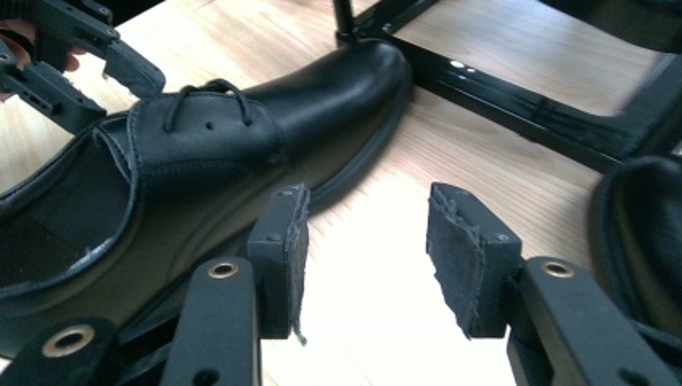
### the camera and point (251, 140) less than 16in apart? Answer in JSON.
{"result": true}

### How far off is the shoe near (200, 161) from whoever took this picture? I need it in inches. Answer in JSON.
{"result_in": 6.0}

### For this image, determine the depth of point (531, 353). I need it in inches. Answer in JSON.
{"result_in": 2.6}

